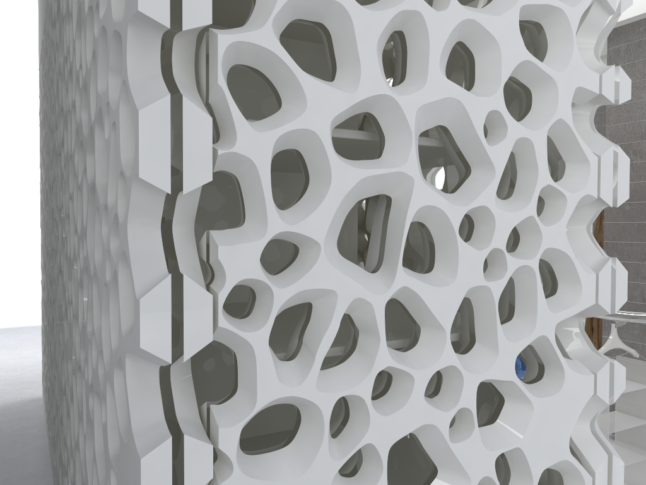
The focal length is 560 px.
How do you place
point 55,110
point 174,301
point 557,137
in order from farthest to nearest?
point 55,110 → point 557,137 → point 174,301

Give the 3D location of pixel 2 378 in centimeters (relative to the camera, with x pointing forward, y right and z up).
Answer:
(597, -342, -145)

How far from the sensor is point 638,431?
307cm

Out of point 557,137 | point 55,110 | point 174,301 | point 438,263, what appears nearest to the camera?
point 174,301

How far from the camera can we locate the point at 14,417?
477cm

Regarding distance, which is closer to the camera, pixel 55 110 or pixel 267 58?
pixel 267 58

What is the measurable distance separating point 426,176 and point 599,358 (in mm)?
988

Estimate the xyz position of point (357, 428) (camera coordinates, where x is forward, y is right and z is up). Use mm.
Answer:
(1125, 69, -373)

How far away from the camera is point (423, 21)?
1152 mm

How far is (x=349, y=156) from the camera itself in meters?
1.56

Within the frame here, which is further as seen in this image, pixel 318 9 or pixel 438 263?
pixel 438 263

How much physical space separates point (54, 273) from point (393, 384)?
2.66 m

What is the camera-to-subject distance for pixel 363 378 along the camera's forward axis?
110 cm

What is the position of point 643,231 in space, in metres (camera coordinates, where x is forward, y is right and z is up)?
(3.68, 2.10, 0.07)

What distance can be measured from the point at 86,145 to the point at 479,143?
42.0 inches

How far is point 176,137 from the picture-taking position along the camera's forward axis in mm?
973

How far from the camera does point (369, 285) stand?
3.67 ft

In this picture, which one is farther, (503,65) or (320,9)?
(503,65)

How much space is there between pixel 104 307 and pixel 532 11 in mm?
1230

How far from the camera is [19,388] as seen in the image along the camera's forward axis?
221 inches

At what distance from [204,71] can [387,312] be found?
3.24ft

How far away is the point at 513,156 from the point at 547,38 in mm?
298

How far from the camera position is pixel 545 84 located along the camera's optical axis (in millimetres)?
1350
